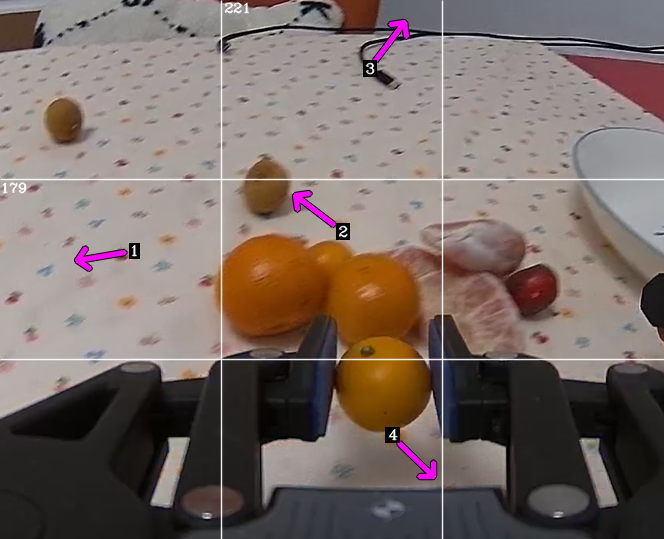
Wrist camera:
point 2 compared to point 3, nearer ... point 2
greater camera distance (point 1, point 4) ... point 1
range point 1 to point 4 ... 0.185 m
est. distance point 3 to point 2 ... 1.629 m
